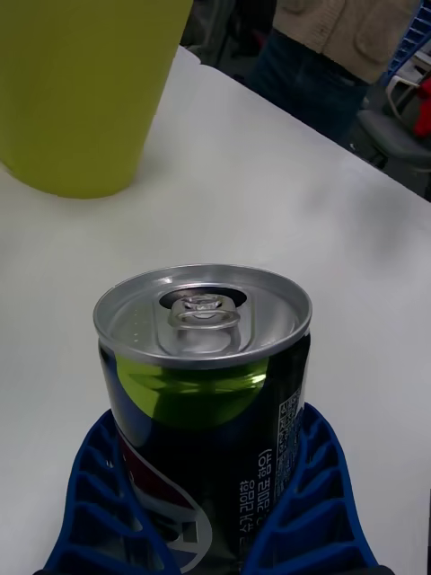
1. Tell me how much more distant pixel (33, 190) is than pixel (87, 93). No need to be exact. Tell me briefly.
Approximately 79 millimetres.
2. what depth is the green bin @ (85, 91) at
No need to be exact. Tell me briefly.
Roughly 289 millimetres.
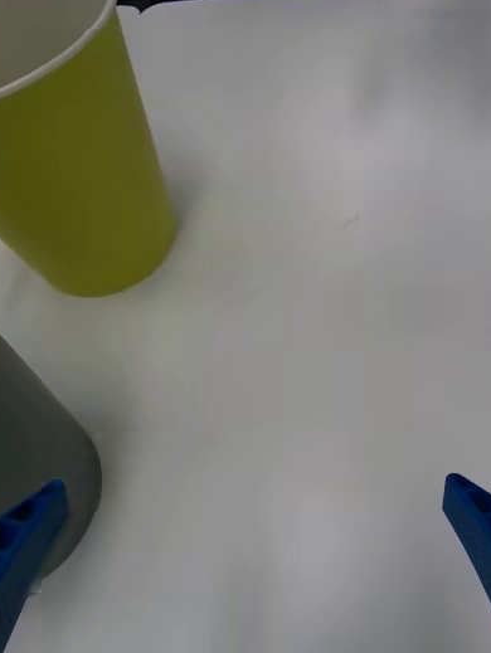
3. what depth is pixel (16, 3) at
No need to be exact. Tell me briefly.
Roughly 442 millimetres.
